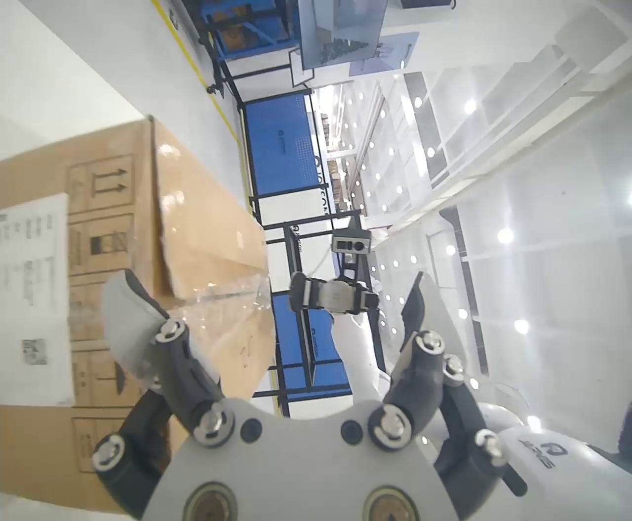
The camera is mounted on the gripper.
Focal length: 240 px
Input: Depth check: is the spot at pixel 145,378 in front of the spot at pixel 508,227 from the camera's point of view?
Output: yes
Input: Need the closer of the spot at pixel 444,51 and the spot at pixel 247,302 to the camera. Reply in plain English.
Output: Going with the spot at pixel 247,302.
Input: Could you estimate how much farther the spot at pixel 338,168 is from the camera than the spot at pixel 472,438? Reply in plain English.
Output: My estimate is 5.37 meters.
